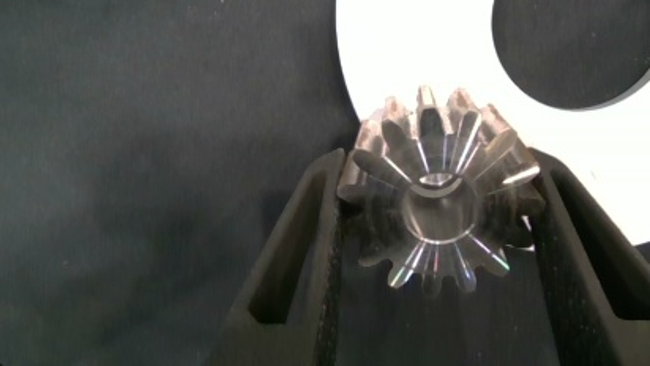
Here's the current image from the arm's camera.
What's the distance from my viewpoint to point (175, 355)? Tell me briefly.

19.6 cm from the camera.

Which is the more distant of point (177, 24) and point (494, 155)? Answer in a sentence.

It's point (177, 24).

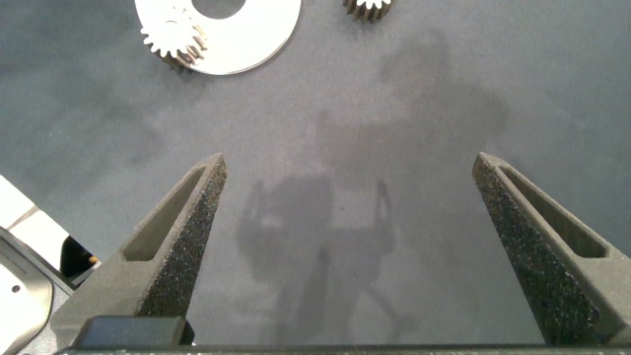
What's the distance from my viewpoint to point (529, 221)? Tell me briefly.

8.9 cm from the camera.

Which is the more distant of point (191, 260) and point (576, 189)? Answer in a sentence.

It's point (576, 189).

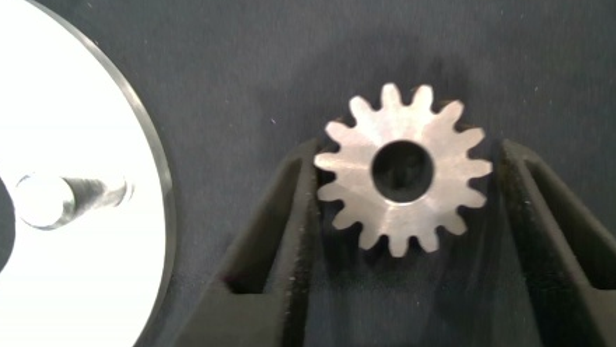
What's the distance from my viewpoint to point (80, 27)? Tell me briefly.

13.8 cm from the camera.

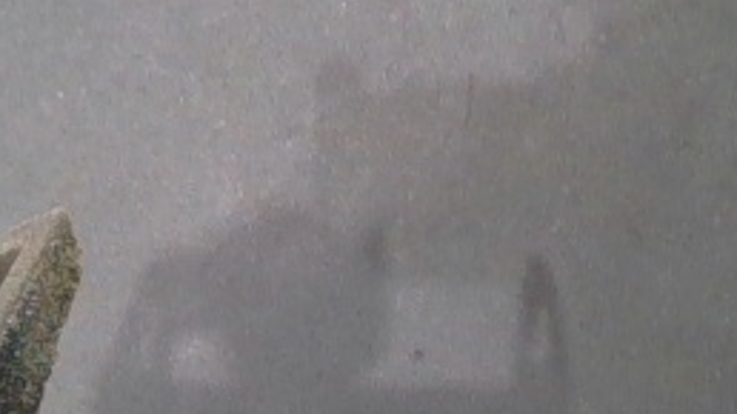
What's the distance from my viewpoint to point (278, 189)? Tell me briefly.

25.9 cm from the camera.

